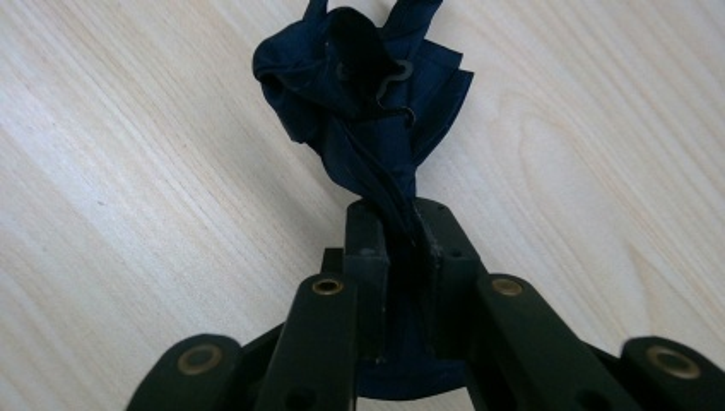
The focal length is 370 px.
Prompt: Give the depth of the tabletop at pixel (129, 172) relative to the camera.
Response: 12.8 cm

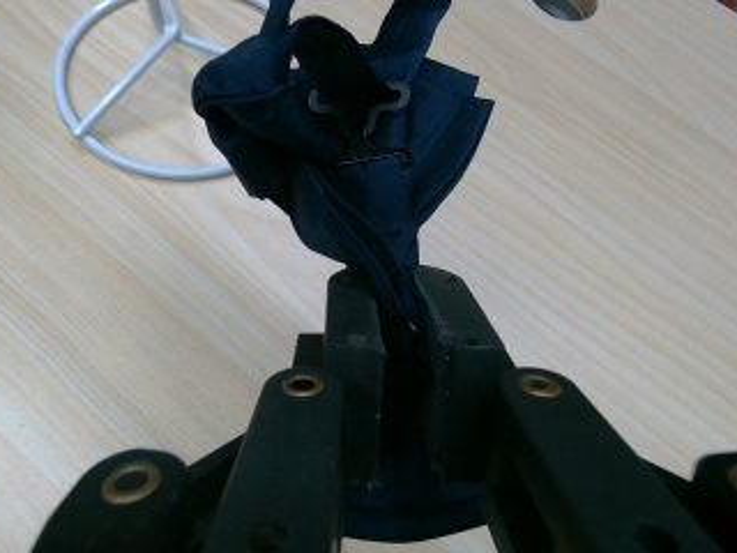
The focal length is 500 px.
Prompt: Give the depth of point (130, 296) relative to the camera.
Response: 22.1 cm

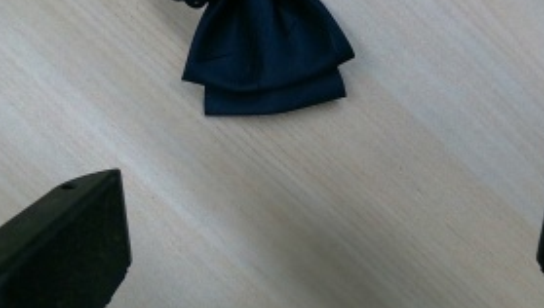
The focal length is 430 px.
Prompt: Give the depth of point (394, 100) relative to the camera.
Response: 14.7 cm

